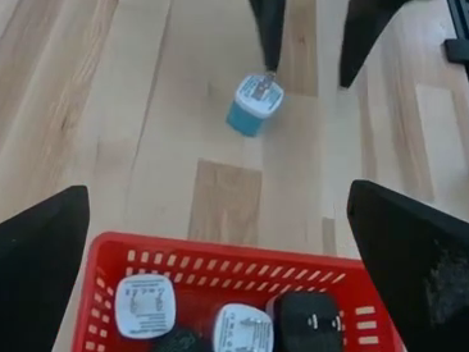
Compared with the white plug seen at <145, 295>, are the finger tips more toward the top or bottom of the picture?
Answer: top
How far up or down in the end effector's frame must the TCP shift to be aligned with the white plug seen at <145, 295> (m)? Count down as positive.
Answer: 0.10
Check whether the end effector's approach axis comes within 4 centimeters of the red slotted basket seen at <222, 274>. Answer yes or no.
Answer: no
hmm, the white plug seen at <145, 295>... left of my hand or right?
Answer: left
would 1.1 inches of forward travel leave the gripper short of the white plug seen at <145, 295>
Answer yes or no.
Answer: yes
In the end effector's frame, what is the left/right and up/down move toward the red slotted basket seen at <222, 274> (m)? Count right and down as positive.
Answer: 0.01, 0.10
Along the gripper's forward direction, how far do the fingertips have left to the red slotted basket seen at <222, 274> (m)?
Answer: 0.09
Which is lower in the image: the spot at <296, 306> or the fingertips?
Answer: the spot at <296, 306>
